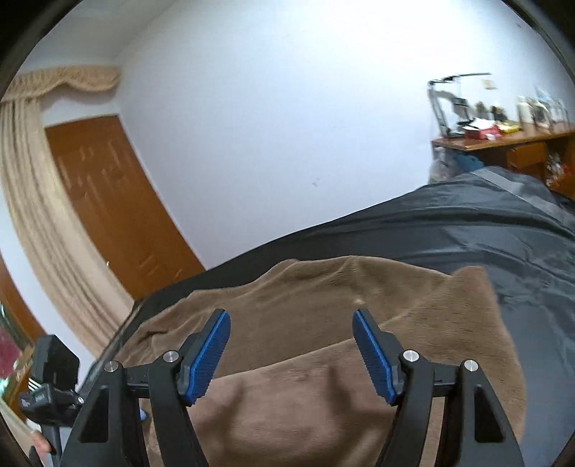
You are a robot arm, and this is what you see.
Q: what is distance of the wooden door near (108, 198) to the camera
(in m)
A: Approximately 1.127 m.
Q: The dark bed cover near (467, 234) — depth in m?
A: Approximately 0.219 m.
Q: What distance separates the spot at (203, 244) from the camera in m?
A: Approximately 1.888 m.
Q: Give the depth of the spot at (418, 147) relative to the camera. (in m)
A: Approximately 1.308 m.
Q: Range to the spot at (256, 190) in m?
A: Approximately 1.608 m.
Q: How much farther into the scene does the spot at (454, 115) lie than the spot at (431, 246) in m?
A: Approximately 0.856 m.
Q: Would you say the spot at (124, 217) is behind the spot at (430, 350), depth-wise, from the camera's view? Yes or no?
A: Yes.
